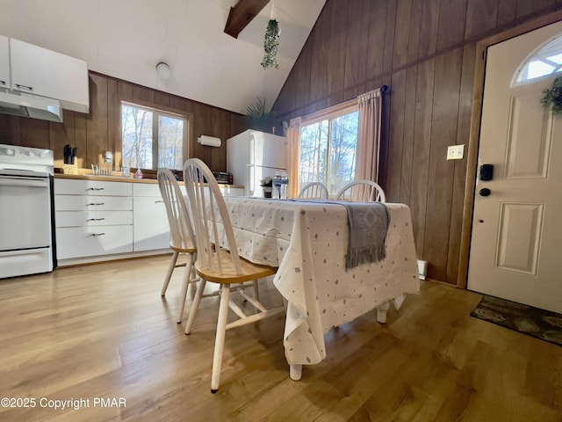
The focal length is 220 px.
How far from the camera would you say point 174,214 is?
1422 mm

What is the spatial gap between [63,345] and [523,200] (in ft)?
9.67

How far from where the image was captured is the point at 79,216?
215 centimetres

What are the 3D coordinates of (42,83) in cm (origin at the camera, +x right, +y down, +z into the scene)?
(-221, -118, 207)

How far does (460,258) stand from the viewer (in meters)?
1.89

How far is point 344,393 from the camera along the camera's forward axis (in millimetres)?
843

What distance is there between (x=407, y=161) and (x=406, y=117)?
1.44ft

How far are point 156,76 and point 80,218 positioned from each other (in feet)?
6.37

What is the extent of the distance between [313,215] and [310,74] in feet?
10.1

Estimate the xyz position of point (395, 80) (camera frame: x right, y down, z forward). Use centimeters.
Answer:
(117, -134, 229)

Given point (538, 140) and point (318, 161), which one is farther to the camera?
point (318, 161)

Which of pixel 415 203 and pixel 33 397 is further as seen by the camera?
pixel 415 203

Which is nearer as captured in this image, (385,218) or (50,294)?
(385,218)

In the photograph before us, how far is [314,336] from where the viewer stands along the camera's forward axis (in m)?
0.81

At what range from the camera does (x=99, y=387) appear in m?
0.84

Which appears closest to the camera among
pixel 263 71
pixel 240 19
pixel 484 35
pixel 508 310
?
pixel 508 310

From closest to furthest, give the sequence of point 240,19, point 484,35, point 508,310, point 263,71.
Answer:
point 508,310 → point 484,35 → point 240,19 → point 263,71

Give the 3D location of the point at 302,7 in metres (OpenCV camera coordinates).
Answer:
(0.28, -2.63, 2.90)

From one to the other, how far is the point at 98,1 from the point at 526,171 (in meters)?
3.97

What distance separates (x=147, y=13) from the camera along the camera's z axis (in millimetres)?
2342

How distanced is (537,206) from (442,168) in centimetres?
66

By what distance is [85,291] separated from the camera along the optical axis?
1640 millimetres

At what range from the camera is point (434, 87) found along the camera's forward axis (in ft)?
6.70
